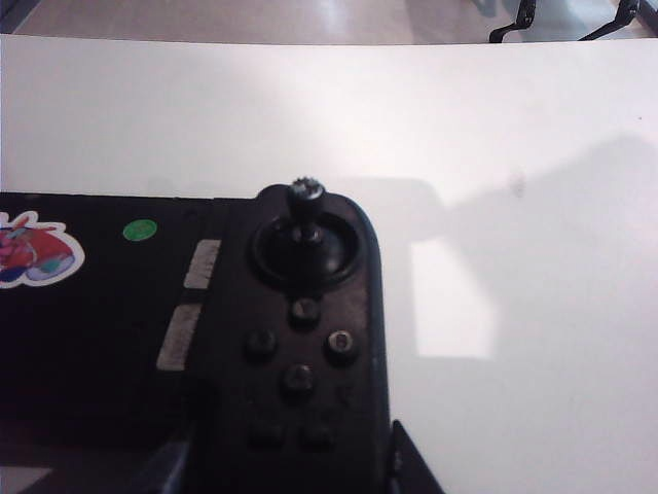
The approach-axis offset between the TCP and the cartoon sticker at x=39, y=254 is 2.1 inches.
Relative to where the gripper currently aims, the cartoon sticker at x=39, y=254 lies 3.2 inches left and 0.2 inches up.
